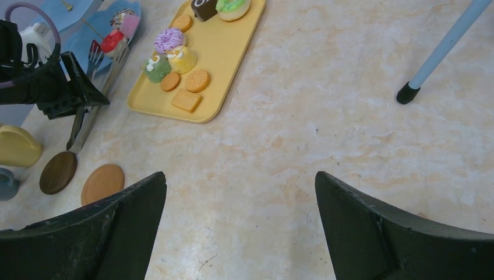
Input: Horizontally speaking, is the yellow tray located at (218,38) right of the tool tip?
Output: No.
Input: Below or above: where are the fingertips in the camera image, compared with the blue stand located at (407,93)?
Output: Below.
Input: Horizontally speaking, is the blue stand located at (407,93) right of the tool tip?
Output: Yes.
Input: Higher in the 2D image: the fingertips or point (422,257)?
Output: The fingertips.
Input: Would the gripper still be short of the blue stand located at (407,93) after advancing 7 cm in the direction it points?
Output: Yes.
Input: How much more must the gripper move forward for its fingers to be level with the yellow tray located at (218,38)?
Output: 408 mm.
